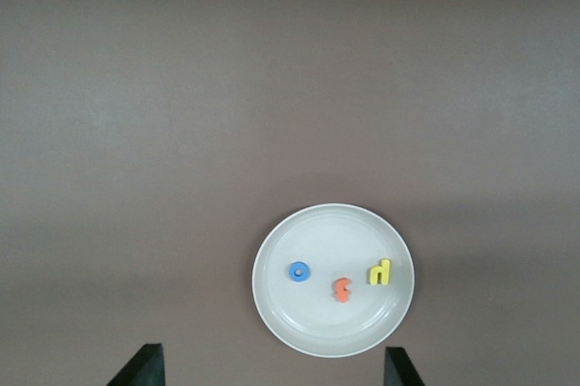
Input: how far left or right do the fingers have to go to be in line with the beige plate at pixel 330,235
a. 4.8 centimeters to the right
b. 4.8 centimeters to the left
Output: a.
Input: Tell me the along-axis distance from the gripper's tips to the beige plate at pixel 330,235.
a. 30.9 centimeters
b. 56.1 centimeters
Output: a.
